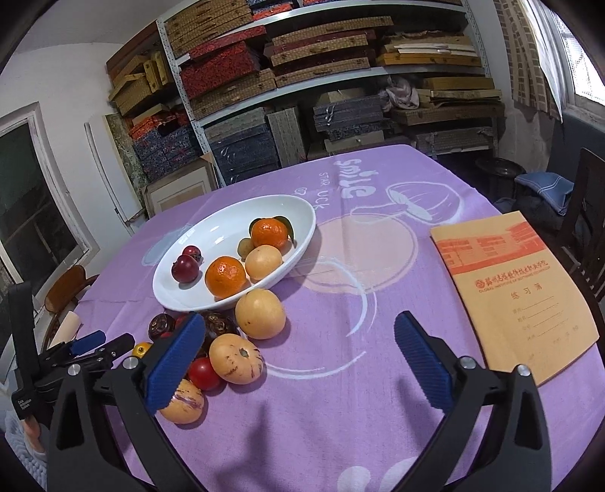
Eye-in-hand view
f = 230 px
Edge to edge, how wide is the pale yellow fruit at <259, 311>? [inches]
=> My estimate is 1.6 inches.
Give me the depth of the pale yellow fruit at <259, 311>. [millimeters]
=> It's 189 millimeters away.
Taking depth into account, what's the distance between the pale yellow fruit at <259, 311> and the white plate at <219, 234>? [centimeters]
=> I get 25.0 centimeters.
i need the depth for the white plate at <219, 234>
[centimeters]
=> 40.0 centimeters.
